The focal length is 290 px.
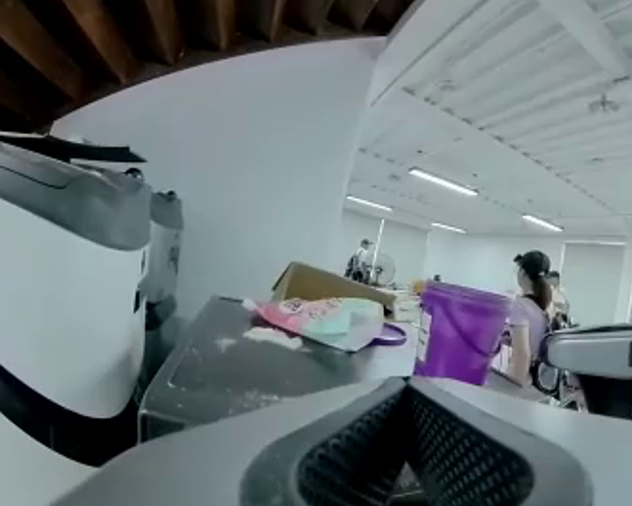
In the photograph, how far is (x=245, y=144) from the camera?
4.919ft

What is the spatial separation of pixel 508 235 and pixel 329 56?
465.0 cm

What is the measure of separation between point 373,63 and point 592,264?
4849 mm

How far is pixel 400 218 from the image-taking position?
4.822 metres

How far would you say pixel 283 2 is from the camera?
1.176 meters

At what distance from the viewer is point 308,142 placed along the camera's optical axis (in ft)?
5.213

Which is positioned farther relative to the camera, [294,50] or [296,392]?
[294,50]

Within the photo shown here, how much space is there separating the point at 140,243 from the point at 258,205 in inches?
39.55

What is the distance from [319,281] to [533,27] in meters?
1.870

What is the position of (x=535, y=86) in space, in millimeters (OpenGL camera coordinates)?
(1555, 1252, -1522)

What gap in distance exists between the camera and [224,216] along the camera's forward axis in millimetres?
1510

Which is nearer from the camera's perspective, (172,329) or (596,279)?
(172,329)

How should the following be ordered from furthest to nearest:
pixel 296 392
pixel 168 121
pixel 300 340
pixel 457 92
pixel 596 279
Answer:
pixel 596 279, pixel 457 92, pixel 168 121, pixel 300 340, pixel 296 392

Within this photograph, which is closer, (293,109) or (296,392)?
(296,392)

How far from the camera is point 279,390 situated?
0.359 meters

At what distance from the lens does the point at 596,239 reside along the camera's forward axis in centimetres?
331.2

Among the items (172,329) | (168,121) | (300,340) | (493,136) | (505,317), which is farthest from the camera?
(493,136)

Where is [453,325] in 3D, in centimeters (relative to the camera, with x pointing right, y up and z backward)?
(21.1, -11.9, -41.4)

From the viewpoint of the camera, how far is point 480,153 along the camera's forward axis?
108.33 inches

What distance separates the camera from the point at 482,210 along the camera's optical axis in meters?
4.236

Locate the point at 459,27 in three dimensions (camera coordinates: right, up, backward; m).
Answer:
(0.706, 1.240, -1.172)

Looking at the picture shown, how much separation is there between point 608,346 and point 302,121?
5.471 feet

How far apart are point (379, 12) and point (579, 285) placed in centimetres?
513.4
